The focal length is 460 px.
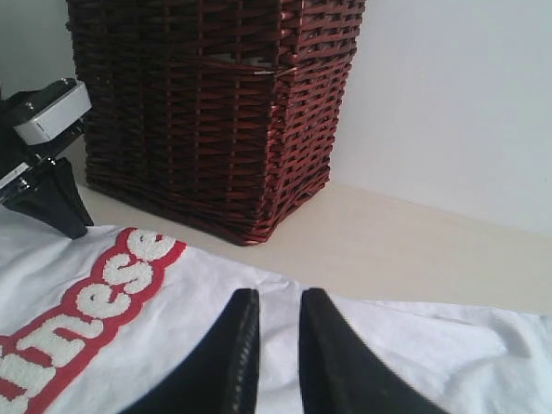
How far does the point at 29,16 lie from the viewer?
744mm

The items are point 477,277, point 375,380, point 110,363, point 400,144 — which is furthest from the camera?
point 400,144

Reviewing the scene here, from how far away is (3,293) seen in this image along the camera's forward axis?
40.2 cm

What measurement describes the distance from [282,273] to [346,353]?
0.41 metres

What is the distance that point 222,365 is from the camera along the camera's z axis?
0.264 ft

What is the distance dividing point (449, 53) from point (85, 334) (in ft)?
1.66

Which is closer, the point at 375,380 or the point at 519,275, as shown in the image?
the point at 375,380

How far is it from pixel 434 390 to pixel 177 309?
0.23 m

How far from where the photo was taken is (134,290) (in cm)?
42.5

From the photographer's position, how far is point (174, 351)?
36.4cm

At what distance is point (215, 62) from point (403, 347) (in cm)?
30.9

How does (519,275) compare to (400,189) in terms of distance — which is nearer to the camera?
(519,275)

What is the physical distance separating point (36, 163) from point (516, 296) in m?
0.50

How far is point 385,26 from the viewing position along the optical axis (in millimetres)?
578

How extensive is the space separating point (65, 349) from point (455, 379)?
1.002 ft

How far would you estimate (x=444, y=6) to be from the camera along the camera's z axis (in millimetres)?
543

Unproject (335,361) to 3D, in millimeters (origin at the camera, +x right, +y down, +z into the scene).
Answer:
(11, 27, 82)

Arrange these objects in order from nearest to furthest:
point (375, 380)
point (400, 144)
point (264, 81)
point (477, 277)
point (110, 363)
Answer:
point (375, 380) < point (110, 363) < point (264, 81) < point (477, 277) < point (400, 144)

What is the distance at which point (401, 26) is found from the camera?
57.1cm

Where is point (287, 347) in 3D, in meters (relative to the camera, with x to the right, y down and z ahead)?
(0.010, 0.118, 0.390)

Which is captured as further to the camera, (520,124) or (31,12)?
(31,12)

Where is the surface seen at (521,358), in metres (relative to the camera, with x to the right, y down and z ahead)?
(0.219, 0.135, 0.415)

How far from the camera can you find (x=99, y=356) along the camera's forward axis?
341 mm
